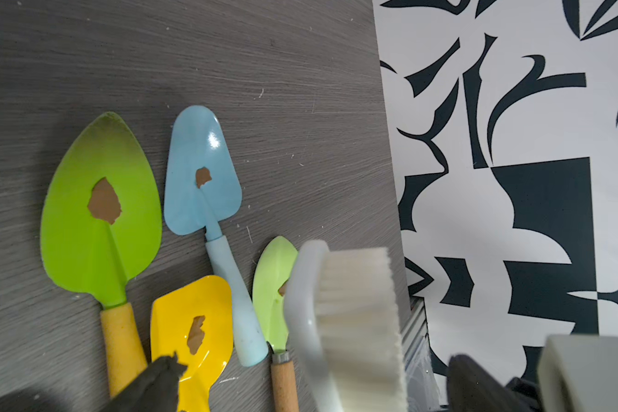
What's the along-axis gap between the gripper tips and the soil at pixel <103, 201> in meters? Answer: 0.108
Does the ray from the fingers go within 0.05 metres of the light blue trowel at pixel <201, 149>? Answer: Nope
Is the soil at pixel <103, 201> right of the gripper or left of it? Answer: left
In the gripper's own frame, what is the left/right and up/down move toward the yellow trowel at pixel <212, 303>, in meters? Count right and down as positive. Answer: -0.073, 0.086
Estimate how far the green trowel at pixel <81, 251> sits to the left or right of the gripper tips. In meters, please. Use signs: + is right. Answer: -0.132
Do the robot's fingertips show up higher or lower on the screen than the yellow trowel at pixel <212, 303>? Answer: Lower
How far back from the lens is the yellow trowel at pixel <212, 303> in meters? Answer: 0.239
